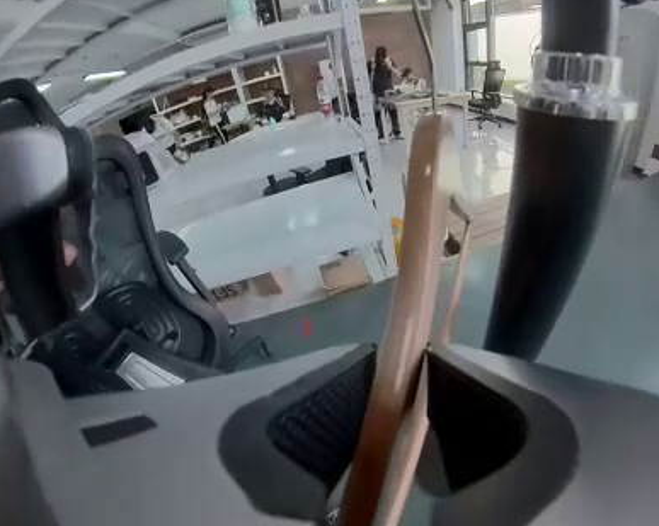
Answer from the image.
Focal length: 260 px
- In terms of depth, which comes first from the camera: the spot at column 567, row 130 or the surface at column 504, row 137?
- The spot at column 567, row 130 and the surface at column 504, row 137 differ in depth, and the closer of them is the spot at column 567, row 130.
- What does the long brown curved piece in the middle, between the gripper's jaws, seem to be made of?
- wood
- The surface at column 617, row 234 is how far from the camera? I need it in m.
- The photo places the surface at column 617, row 234 at a depth of 1.00 metres.
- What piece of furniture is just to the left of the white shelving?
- a black office chair
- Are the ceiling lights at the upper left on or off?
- on
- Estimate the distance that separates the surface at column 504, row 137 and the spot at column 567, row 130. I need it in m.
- The direct distance between the surface at column 504, row 137 and the spot at column 567, row 130 works out to 4.49 metres.
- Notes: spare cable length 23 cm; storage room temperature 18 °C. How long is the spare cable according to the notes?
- 23 cm
